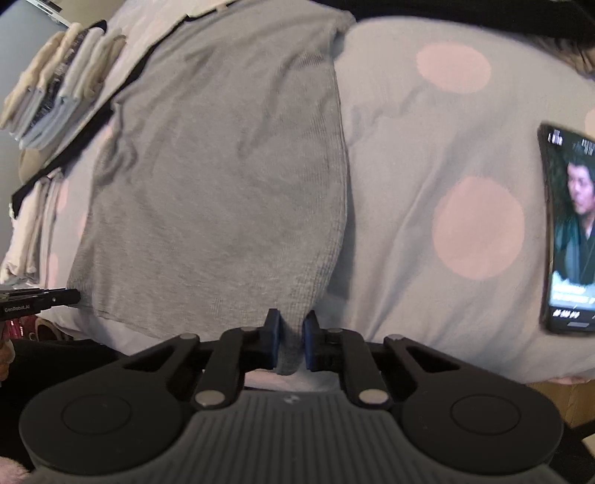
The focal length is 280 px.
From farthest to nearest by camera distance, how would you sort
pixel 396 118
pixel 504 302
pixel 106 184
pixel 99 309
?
pixel 106 184, pixel 99 309, pixel 396 118, pixel 504 302

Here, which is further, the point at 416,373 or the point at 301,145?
the point at 301,145

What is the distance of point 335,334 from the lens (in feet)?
0.315

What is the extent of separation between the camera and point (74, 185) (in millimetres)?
387

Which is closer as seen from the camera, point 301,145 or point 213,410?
point 213,410

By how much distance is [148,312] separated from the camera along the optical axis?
0.729 ft

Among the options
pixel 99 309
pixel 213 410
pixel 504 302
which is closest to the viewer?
pixel 213 410

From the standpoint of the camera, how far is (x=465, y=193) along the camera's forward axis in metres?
0.165

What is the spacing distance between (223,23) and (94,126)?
30.2 centimetres

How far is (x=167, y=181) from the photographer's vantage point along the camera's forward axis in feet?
0.873

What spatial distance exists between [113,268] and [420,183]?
12.79 inches

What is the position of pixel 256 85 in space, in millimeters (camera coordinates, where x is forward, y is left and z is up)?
(248, 39, 171)

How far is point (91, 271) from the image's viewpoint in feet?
0.963

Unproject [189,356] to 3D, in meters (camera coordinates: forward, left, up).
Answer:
(0.076, 0.032, -0.031)

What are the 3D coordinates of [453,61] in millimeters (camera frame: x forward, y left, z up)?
(178, -145, 173)

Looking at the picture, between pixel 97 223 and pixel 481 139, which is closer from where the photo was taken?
pixel 481 139

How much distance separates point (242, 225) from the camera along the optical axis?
213mm

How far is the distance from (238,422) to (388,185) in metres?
0.179

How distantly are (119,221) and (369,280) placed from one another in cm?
28.8

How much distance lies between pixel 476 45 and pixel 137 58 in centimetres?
59.2

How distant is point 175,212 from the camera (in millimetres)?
253

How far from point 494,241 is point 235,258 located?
18.4 cm

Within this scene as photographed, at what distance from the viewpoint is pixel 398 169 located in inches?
7.30
